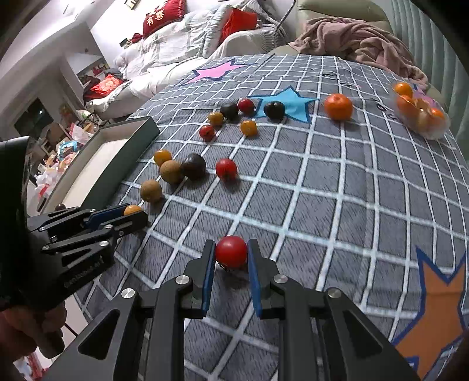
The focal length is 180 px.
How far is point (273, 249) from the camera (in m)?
0.128
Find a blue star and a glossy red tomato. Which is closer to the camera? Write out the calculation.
Blue star: at (295, 103), depth ≈ 21.8 cm
Glossy red tomato: at (232, 248), depth ≈ 10.9 cm
Depths: 10.9 < 21.8
Closer to the camera: glossy red tomato
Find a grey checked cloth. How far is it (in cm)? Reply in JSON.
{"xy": [342, 202], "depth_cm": 13.1}
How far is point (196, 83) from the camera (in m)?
0.392
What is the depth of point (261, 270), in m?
0.084
